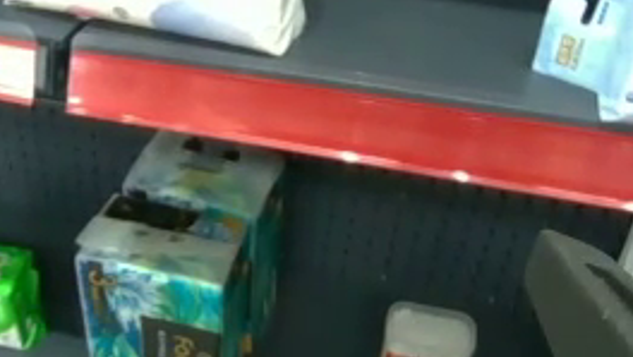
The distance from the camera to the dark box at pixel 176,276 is 61.9cm.
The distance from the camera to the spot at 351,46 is 51.7cm.
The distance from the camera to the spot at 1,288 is 70.1cm.
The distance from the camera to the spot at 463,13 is 57.4cm.
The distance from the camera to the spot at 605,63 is 48.7cm.
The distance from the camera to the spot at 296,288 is 83.7cm.
